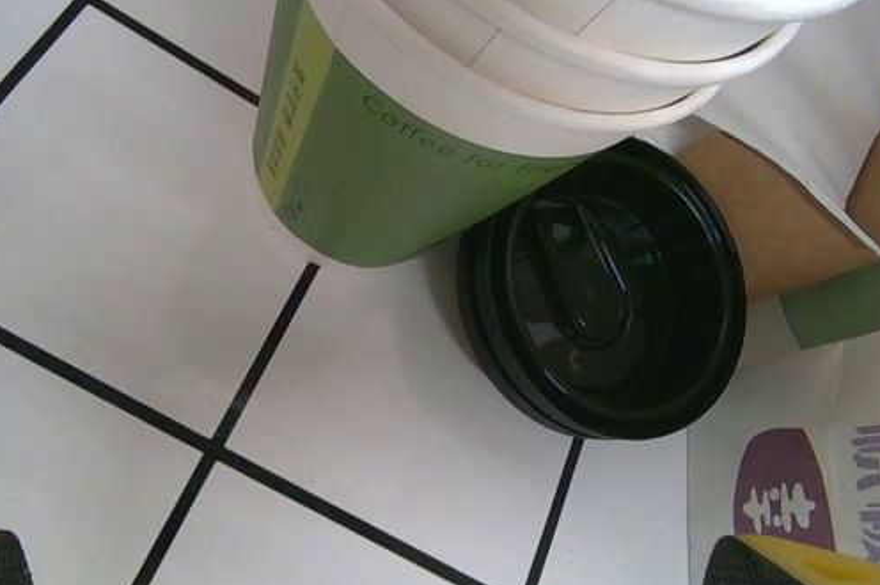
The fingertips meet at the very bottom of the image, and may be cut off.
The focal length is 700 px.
How should I move, left or right, to get my gripper in line with the black lid at (602, 295)?
Right

